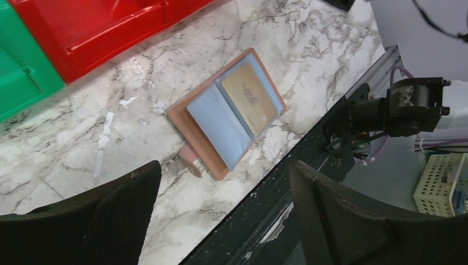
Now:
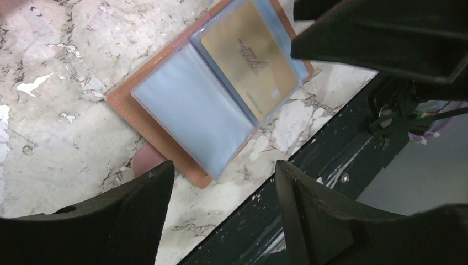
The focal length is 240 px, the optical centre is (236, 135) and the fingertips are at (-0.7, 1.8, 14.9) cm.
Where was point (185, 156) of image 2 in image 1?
[211, 154]
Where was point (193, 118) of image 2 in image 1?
[218, 129]
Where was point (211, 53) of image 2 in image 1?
[227, 90]
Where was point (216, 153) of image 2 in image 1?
[231, 154]
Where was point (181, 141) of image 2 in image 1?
[213, 141]
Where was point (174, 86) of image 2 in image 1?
[206, 107]
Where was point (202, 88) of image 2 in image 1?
[222, 110]
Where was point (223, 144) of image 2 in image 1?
[235, 149]
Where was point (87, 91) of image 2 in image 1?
[155, 108]
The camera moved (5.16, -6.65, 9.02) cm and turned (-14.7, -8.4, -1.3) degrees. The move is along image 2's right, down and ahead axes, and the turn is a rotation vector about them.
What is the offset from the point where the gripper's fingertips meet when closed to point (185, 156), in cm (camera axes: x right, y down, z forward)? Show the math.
Same point in image 1: (211, 154)
Lens distortion: small
Without the rotation = (211, 154) rotated by (14.7, 8.4, 1.3) degrees = (247, 92)
Shift in y = 92 - 156 = -64 px
Pixels from centre = 92 - 135 = -43 px
Depth = (focal length · move down - pixels from centre · move ahead) / shift = (240 · (-6.65) - (-43) · 9.02) / (-64) = (-1596 - (-387.86)) / (-64) = -1208.14 / (-64) = 18.9 cm
Right of the camera = (x - centre x) · depth / focal length = (185 - 236) · 18.9 / 240 = -4.0 cm
Down from the camera = (y - centre y) · depth / focal length = (156 - 135) · 18.9 / 240 = 1.7 cm
From the fingertips = (right, down, depth) - fingertips = (-4.0, 1.7, 18.9) - (-0.7, 1.8, 14.9) = (-3.3, -0.1, 4.0) cm
If I closed now, would that point be between the fingertips? no
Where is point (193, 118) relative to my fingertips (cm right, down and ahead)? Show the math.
Same point in image 1: (218, 129)
Lens distortion: small
Without the rotation = (218, 129) rotated by (14.7, 8.4, 1.3) degrees = (254, 65)
Shift in x = 254 - 193 = 61 px
Pixels from centre = 254 - 236 = 18 px
Depth = (focal length · move right - pixels from centre · move ahead) / shift = (240 · 5.16 - 18 · 9.02) / 61 = (1238.4 - 162.36) / 61 = 1076.04 / 61 = 17.6 cm
Right of the camera = (x - centre x) · depth / focal length = (193 - 236) · 17.6 / 240 = -3.2 cm
Down from the camera = (y - centre y) · depth / focal length = (118 - 135) · 17.6 / 240 = -1.2 cm
From the fingertips = (right, down, depth) - fingertips = (-3.2, -1.2, 17.6) - (-0.7, 1.8, 14.9) = (-2.5, -3.0, 2.7) cm
If I closed now, would that point be between the fingertips? no
